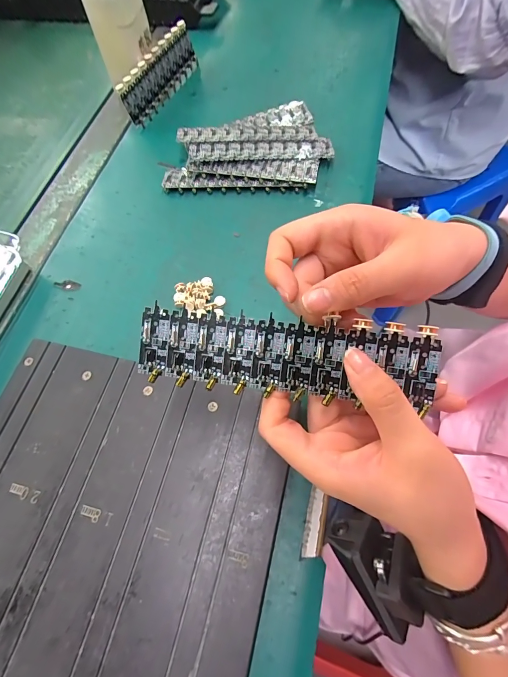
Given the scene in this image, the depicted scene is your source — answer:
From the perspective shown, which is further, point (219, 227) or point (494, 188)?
point (494, 188)

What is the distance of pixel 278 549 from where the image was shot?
0.22 m

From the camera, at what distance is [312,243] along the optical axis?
0.588 ft

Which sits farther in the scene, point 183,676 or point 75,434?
point 75,434

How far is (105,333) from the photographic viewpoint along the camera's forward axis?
0.29 meters

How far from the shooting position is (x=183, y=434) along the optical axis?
9.47 inches

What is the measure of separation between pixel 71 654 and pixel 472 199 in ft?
3.15

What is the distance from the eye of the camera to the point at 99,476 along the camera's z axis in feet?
0.76

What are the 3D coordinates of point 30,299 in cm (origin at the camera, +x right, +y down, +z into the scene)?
(-21.1, -3.7, 31.2)

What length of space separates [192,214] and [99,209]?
0.10 metres

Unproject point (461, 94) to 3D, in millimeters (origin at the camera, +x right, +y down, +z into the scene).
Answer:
(343, -404, 545)

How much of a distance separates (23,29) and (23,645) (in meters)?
0.79

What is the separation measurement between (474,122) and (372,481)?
0.71 m

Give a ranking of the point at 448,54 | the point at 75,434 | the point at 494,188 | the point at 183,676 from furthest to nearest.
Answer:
the point at 494,188 → the point at 448,54 → the point at 75,434 → the point at 183,676

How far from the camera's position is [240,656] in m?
0.19

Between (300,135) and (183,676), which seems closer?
(183,676)

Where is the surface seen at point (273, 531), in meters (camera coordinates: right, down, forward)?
(0.012, 0.124, 0.211)

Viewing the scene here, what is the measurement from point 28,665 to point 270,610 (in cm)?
14.1

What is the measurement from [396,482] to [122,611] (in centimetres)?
17.8

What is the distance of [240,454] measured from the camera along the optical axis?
23.2 centimetres

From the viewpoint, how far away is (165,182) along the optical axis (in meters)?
0.36

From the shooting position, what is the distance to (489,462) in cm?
22.0

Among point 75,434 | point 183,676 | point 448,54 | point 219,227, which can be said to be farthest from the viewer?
point 448,54
